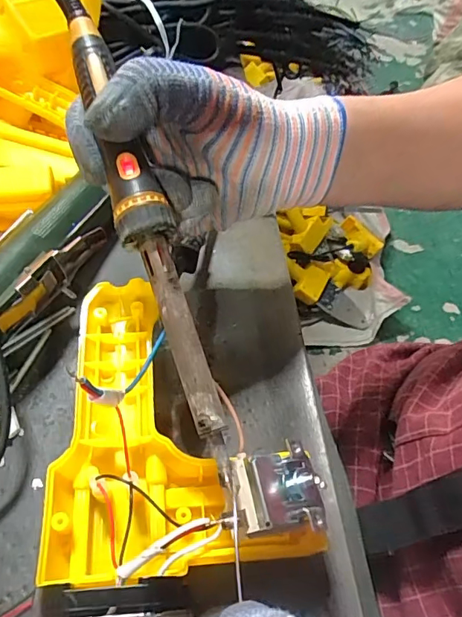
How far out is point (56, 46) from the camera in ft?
1.266

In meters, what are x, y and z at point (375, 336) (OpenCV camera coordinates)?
(0.360, 0.076, 1.210)

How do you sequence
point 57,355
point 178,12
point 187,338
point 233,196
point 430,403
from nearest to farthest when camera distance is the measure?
point 187,338, point 233,196, point 57,355, point 430,403, point 178,12

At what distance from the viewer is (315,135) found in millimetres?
249

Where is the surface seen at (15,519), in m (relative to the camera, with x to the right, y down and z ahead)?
(-0.105, 0.104, 0.216)

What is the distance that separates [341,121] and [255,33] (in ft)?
1.179

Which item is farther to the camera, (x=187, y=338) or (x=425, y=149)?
(x=425, y=149)

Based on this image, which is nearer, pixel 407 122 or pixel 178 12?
pixel 407 122

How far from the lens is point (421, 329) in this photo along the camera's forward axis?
50.00 inches

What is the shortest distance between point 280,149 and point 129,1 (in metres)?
0.364

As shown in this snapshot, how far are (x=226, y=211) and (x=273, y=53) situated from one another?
0.398m

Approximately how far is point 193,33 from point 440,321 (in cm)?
103.5

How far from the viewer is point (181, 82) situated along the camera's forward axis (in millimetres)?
200

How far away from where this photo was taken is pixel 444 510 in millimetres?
275

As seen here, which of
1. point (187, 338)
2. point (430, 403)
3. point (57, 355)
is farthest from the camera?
point (430, 403)

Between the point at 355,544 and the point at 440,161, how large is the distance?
0.225 metres

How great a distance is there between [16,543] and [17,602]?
26 mm

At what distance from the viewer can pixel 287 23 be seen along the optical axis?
571mm

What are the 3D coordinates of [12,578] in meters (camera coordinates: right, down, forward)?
(-0.099, 0.123, 0.199)

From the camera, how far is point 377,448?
0.361 metres

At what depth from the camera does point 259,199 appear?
10.05 inches

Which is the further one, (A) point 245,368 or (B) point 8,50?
(B) point 8,50

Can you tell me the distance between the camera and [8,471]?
0.231 metres
